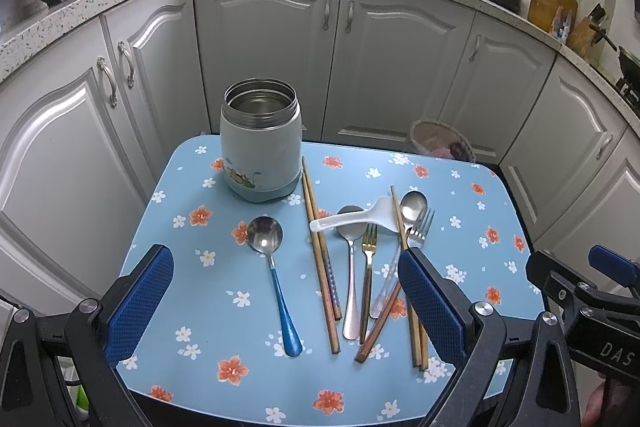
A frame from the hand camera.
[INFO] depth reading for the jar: 277 mm.
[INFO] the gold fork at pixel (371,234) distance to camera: 320 mm.
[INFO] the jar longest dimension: 152 mm.
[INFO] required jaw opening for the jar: 92 mm.
